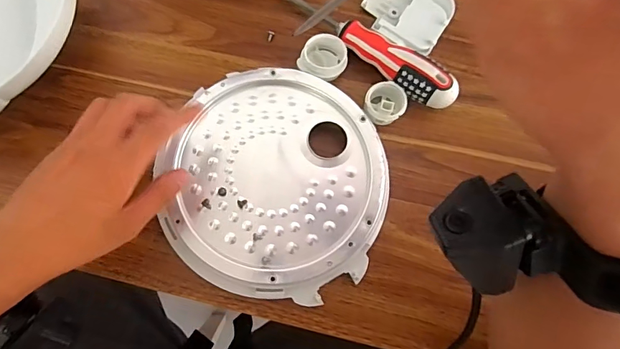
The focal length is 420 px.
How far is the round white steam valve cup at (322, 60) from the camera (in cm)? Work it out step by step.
Opposite edges: (303, 46), (347, 65)
True span ≈ 4.4 cm
Apparent span = sqrt((347 - 303)^2 + (65 - 46)^2) = 48 px
Distance from the camera = focal length * true span / apparent span = 420 * 4.4 / 48 = 38.5 cm
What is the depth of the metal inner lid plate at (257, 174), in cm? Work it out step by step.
Opposite edges: (273, 68), (275, 300)
True span ≈ 19.7 cm
Apparent span = sqrt((275 - 273)^2 + (300 - 68)^2) = 232 px
Distance from the camera = focal length * true span / apparent span = 420 * 19.7 / 232 = 35.7 cm
